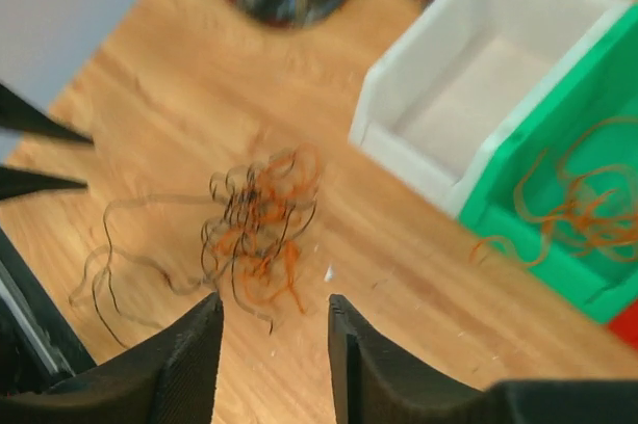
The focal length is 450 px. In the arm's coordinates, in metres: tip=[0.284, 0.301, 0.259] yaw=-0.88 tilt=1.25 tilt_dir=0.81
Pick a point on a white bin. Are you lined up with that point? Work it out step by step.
White bin: at (456, 83)
Spot straight below the gripper: (389, 372)
Offset right in the picture ≈ 0.082 m
Offset up in the picture ≈ 0.254 m
Picture right, in the arm's axes = (cos(yaw), sin(yaw)) = (cos(-0.88), sin(-0.88)) = (0.637, -0.771)
Picture up, in the arm's axes = (-sin(yaw), cos(yaw)) = (0.771, 0.637)
Move = offset right * picture right + offset up * picture up = 0.082 * (0.637, -0.771) + 0.254 * (0.771, 0.637) = (0.248, 0.099) m
Target = tip + move = (0.284, 0.301) + (0.248, 0.099) = (0.532, 0.400) m
Length of the move = sqrt(0.248^2 + 0.099^2) = 0.267 m
Lined up (within 0.02 m)? 0.267 >= 0.02, so no
